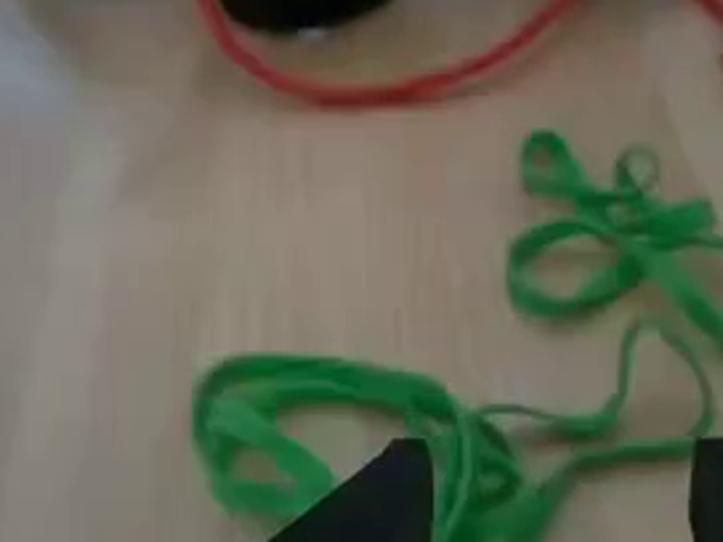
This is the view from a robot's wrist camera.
The surface at (x=232, y=482) or the surface at (x=357, y=160): which one is farther away from the camera?
That would be the surface at (x=357, y=160).

What's the range from the camera to the surface at (x=22, y=211)?
Looks like 263 millimetres.

How much distance separates the camera from the surface at (x=708, y=447)?
About 97 millimetres from the camera.

Estimate the true distance between the surface at (x=83, y=314) and the surface at (x=232, y=482).
~71 millimetres

How much larger is the depth of the surface at (x=83, y=314) than that of the surface at (x=540, y=360)?
42 millimetres.

Check whether the distance from the camera to the surface at (x=400, y=282) exceeds 500 millimetres. Write 1 for yes and 0 for no.
0

